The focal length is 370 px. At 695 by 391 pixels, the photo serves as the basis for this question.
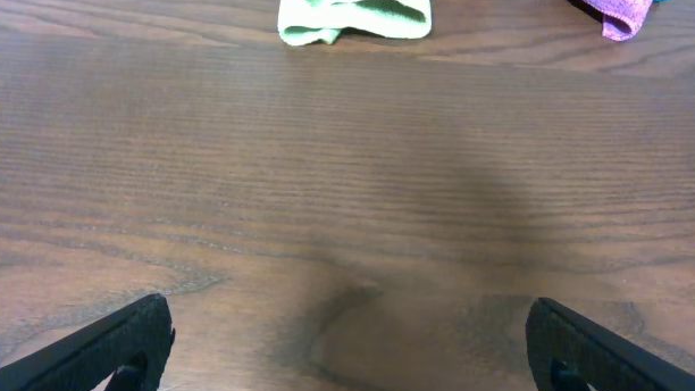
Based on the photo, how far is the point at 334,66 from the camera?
273 mm

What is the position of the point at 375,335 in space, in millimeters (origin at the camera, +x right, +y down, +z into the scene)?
(14, 69, 182)

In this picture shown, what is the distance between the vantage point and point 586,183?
0.232 m

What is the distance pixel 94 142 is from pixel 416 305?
0.717ft

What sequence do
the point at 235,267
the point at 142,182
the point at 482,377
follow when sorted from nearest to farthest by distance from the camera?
the point at 482,377 < the point at 235,267 < the point at 142,182

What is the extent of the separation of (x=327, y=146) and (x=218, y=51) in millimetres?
120

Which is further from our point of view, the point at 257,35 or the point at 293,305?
the point at 257,35

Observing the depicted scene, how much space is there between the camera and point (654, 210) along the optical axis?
0.736 feet

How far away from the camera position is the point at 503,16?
1.028 feet

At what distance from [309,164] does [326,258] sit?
0.204ft

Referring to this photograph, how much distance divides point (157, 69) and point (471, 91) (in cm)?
22.9

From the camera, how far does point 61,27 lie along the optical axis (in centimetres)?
27.9

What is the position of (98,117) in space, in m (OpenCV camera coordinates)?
(-0.165, -0.051, 0.239)

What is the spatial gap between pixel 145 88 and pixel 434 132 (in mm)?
202

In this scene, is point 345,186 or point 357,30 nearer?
point 345,186

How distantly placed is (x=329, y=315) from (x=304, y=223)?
53mm

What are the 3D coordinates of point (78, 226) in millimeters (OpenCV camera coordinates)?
(-149, 17, 202)

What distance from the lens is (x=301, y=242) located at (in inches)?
8.04

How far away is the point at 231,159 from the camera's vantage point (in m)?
0.229

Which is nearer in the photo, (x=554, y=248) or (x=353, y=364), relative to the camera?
(x=353, y=364)

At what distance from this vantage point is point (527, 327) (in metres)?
0.097

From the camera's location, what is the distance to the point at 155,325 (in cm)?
8.9

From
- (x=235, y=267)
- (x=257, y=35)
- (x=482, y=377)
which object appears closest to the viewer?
(x=482, y=377)
